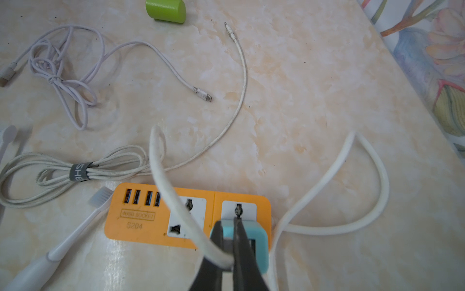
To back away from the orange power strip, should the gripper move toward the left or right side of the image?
right
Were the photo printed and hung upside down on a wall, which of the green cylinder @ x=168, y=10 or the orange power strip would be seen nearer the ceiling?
the orange power strip
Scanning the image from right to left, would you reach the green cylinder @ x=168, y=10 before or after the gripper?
after
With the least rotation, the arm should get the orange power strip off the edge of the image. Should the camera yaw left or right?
right
